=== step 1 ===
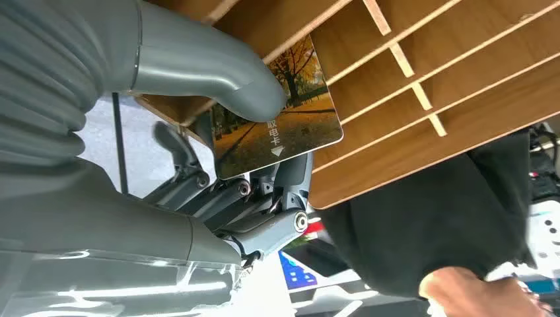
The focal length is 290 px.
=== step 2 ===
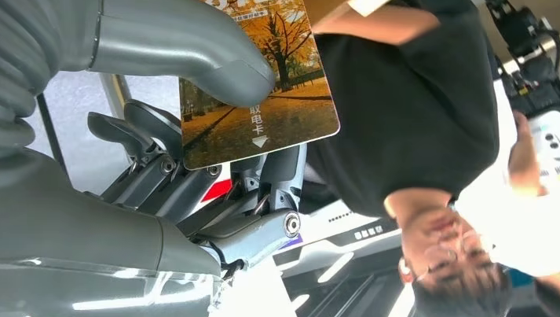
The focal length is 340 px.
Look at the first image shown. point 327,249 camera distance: 104 centimetres.
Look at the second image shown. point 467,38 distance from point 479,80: 8 centimetres.
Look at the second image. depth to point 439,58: 63 centimetres.
